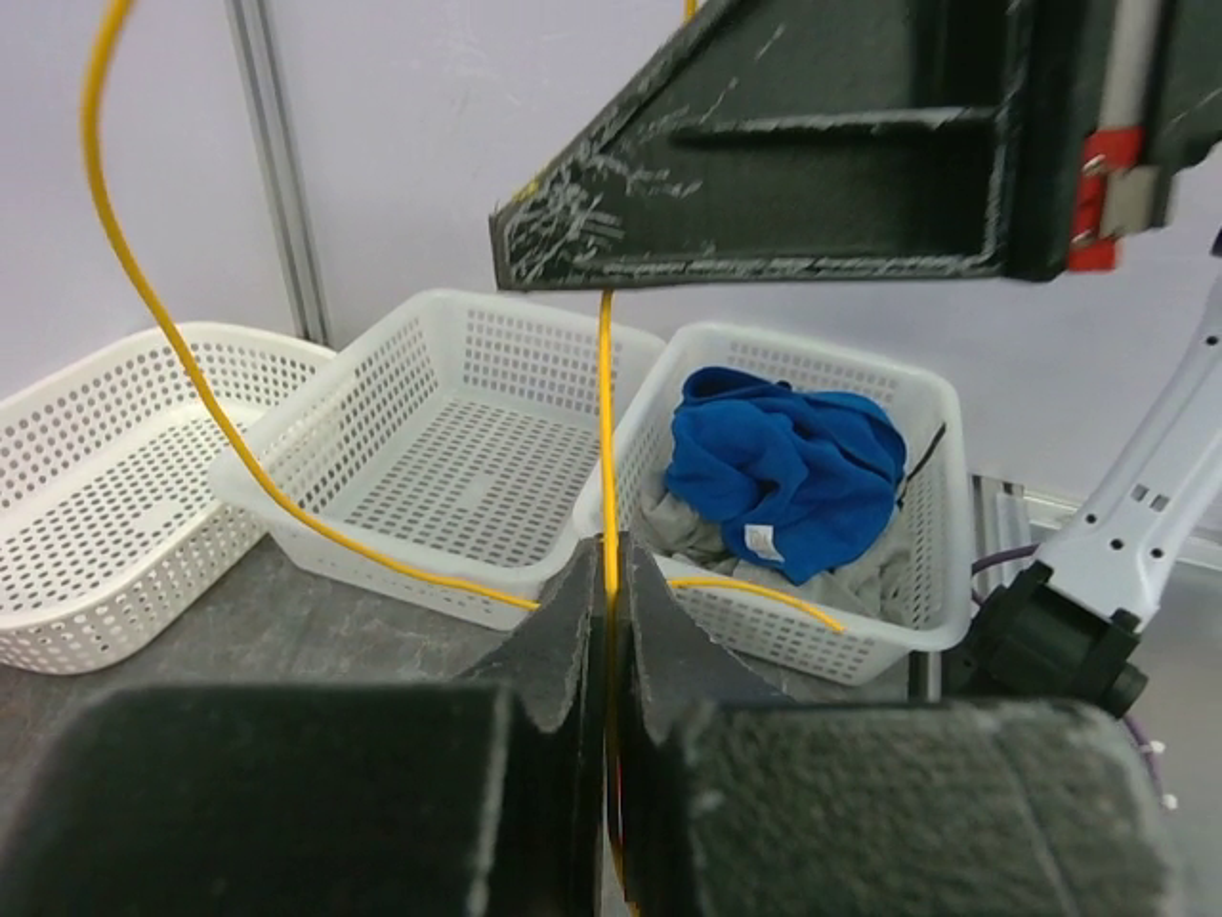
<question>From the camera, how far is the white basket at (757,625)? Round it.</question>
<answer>around 20 in</answer>
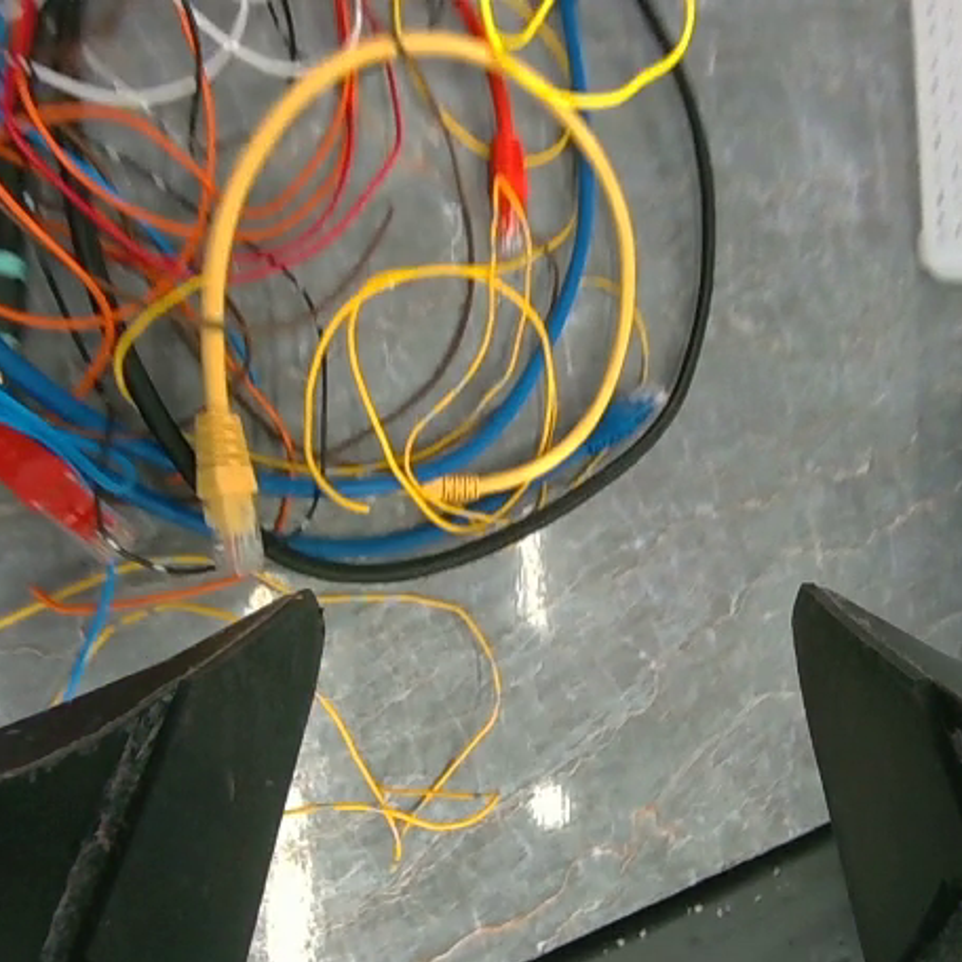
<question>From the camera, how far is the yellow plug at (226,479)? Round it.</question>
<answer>around 9 in</answer>
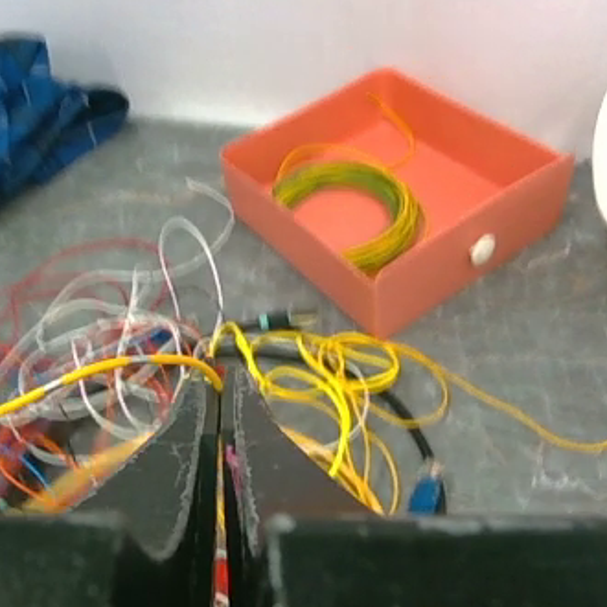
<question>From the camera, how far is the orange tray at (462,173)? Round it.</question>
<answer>around 24 in</answer>
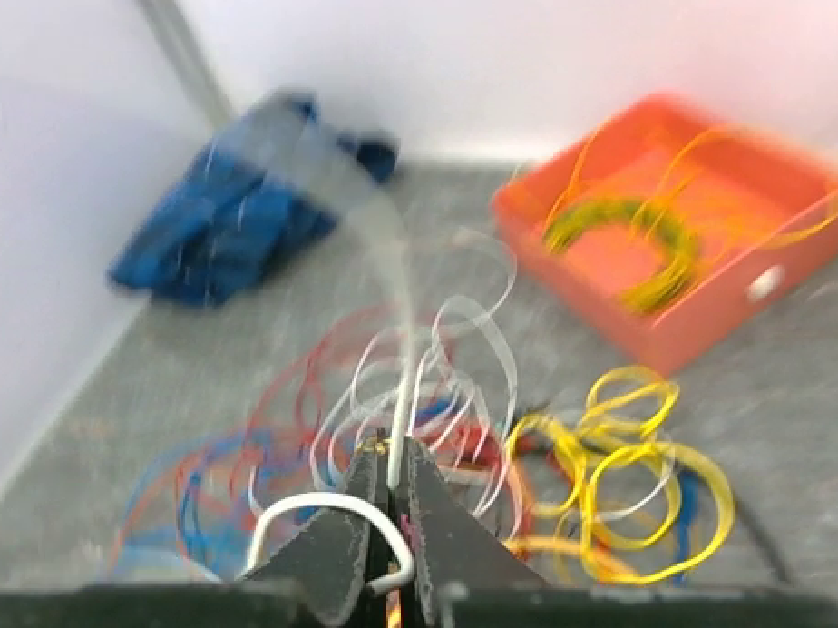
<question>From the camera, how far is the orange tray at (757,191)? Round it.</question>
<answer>around 22 in</answer>
